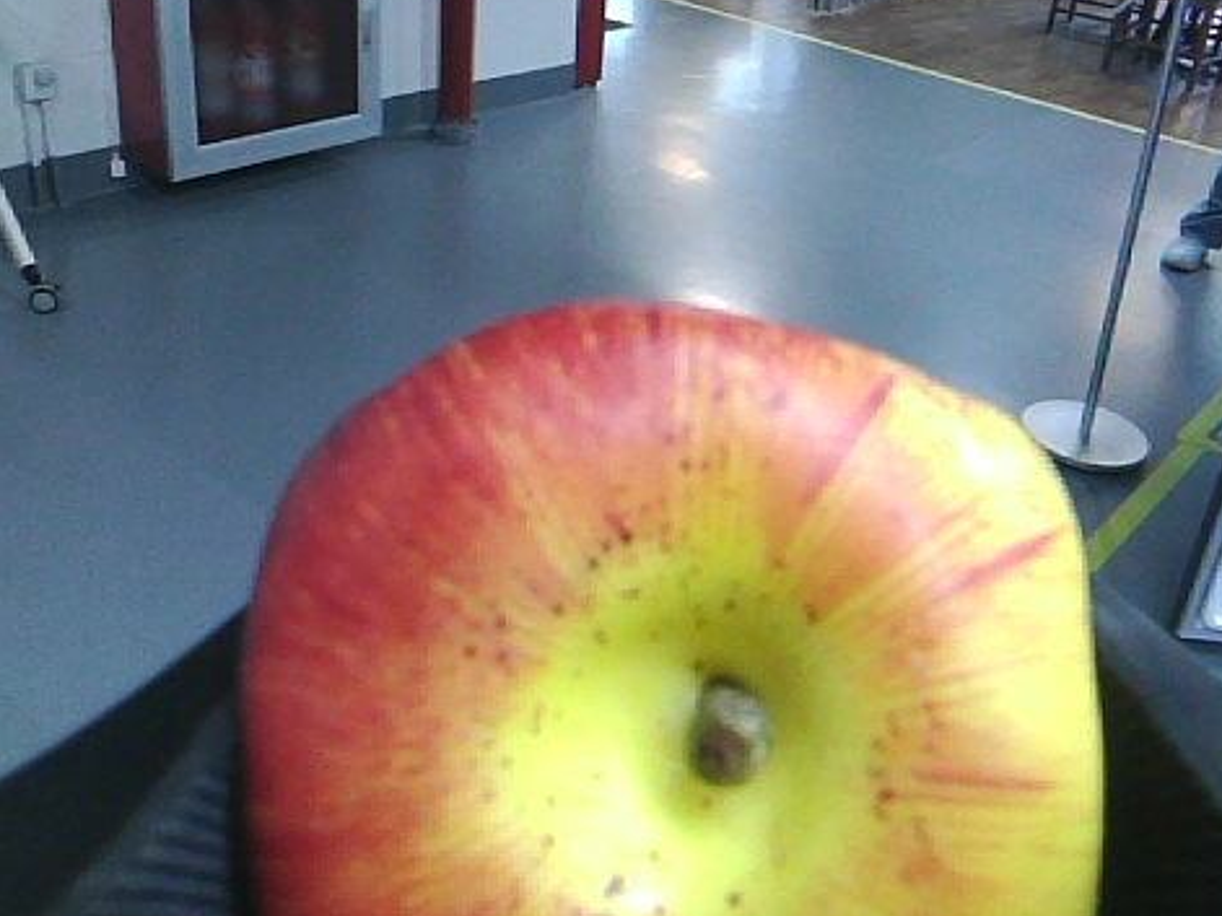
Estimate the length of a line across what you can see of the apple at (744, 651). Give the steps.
Physical span ≈ 6.0 cm
Edge pixels: (245, 651), (1090, 651)
Span in pixels = 1090 - 245 = 845 px
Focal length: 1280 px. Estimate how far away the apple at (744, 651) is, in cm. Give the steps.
Depth = focal length * physical span / span in pixels = 1280 * 6.0 / 845 = 9.1 cm
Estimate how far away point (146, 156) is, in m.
3.442
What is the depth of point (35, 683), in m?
1.872
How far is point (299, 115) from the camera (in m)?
3.689
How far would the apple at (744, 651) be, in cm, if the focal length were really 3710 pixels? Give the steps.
Depth = focal length * physical span / span in pixels = 3710 * 6.0 / 845 = 26.3 cm
